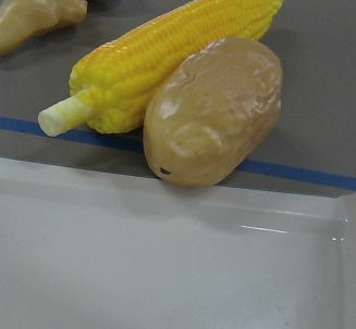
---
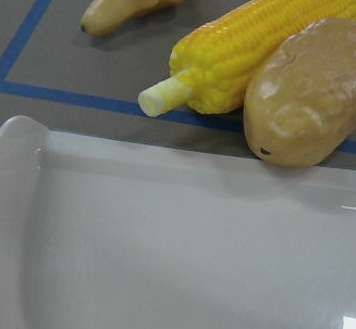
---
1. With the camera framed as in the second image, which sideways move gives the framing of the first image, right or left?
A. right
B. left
A.
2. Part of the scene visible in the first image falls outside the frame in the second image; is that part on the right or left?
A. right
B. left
A.
